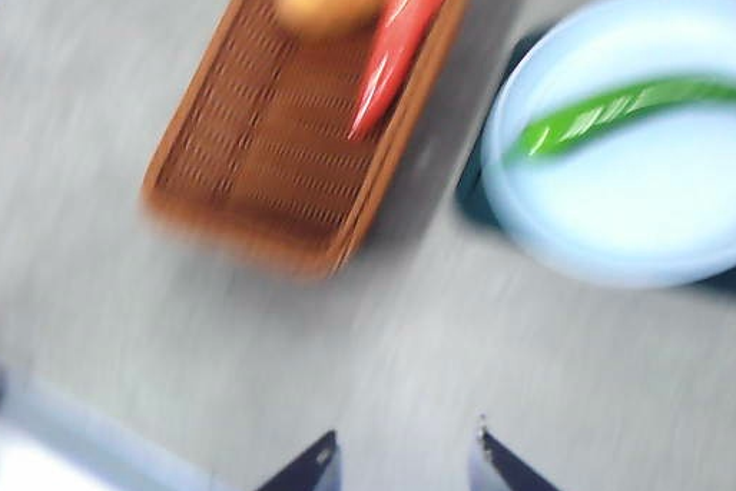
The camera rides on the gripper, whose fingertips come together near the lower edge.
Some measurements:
the pepper near (384, 85) in-plane end effector correction (cm; use signs: + is right and up): -1.6, +6.4
shift to point the fingers at the plate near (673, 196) (cm; positive means right and up): +16.3, +0.1
remaining fingertip advance to the pepper near (384, 85) (cm): 37.5
